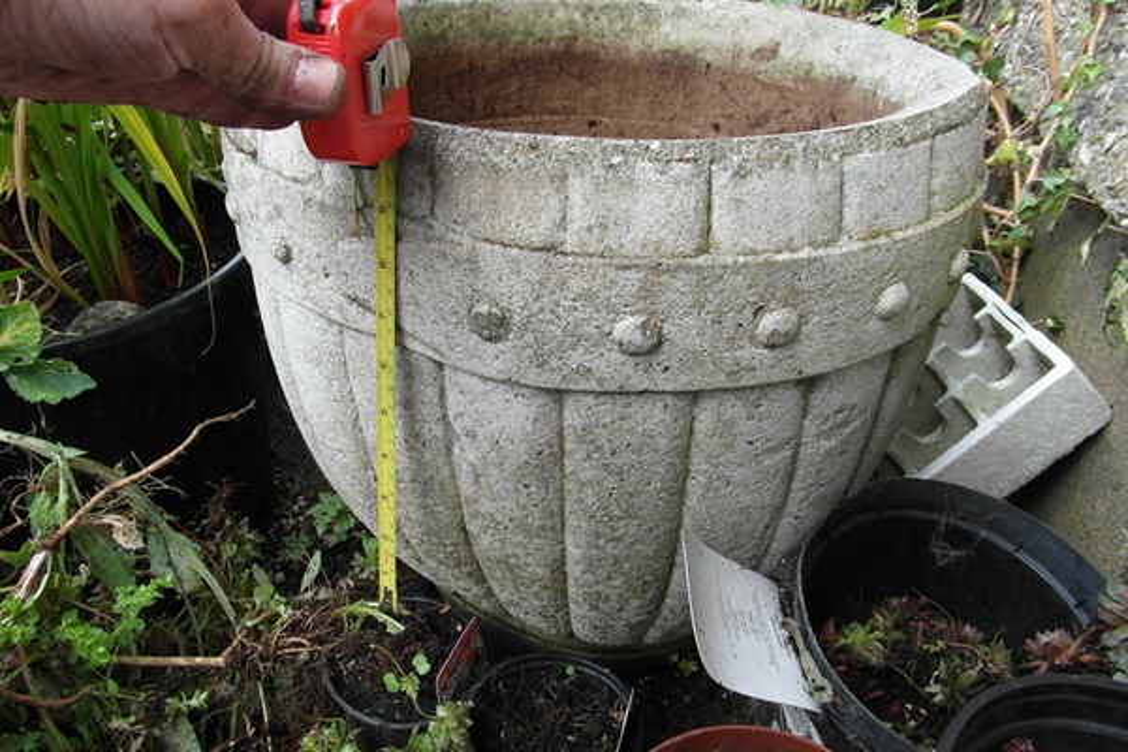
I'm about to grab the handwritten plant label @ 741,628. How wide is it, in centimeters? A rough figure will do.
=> 6 cm
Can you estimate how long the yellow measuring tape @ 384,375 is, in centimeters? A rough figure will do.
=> 25 cm
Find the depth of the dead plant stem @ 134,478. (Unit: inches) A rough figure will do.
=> 35 in
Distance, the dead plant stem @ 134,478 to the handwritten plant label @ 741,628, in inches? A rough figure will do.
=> 15 in
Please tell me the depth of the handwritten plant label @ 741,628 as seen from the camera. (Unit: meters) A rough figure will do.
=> 0.87 m
